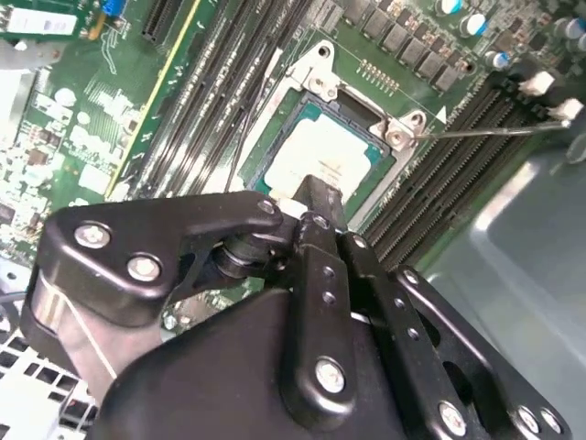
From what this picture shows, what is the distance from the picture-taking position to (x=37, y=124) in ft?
0.585

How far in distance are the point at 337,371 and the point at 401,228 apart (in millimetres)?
149

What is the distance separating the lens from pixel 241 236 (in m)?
0.108

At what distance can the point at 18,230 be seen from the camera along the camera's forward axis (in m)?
0.203

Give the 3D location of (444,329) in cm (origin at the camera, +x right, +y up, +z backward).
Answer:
(4.6, -3.3, -10.7)

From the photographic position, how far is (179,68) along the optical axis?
0.498ft

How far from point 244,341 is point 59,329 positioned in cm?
3.7

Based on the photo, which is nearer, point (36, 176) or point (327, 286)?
point (327, 286)

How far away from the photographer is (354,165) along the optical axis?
182 mm

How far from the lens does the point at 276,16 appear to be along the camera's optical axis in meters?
0.159

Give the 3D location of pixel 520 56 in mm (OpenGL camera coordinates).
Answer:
(107, 75, -167)

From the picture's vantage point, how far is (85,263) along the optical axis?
0.212ft

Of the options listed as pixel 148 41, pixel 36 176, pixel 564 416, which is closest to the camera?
pixel 564 416

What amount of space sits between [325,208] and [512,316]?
0.094 metres

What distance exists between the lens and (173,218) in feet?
0.292

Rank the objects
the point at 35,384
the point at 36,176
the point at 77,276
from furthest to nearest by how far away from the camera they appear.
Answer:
the point at 35,384
the point at 36,176
the point at 77,276

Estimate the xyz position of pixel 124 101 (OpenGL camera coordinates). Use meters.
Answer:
(-0.081, 0.056, -0.175)

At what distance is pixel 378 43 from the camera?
0.539 feet

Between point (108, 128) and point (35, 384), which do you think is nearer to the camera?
point (108, 128)

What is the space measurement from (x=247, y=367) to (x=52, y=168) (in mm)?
177

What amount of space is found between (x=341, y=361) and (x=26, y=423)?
0.769 feet

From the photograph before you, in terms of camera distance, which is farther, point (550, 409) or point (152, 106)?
point (152, 106)

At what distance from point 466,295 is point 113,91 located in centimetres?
20.1
